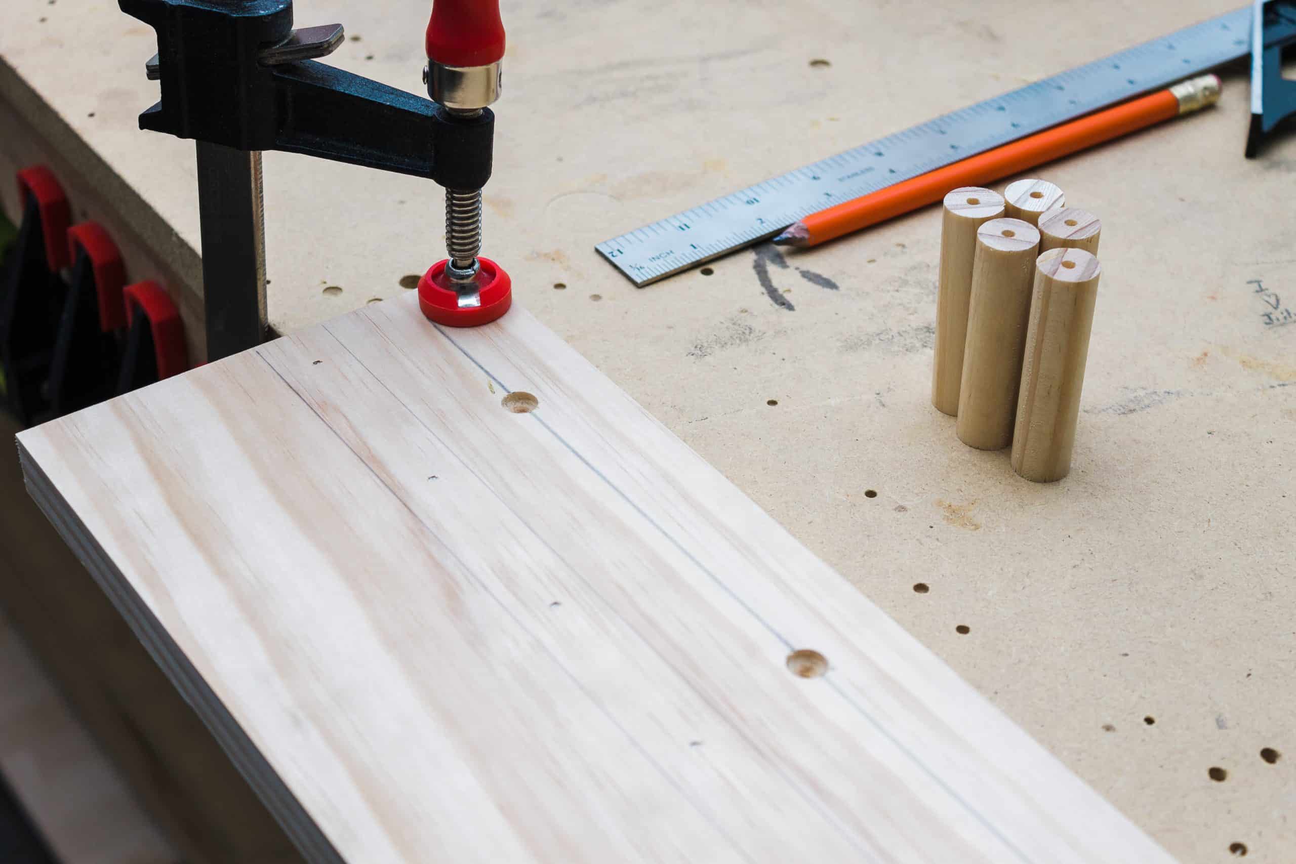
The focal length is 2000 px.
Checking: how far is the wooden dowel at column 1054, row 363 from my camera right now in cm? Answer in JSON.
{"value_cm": 53.9}
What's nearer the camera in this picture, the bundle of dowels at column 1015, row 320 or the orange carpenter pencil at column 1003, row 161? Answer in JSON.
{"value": "bundle of dowels"}
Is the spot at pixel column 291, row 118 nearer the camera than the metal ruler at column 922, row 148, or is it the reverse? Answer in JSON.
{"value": "spot at pixel column 291, row 118"}
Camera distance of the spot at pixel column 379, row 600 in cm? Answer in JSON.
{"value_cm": 48.7}
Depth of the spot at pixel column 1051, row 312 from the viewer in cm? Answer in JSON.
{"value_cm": 53.1}
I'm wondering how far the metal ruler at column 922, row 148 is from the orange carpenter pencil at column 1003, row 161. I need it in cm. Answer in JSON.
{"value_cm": 3.1}
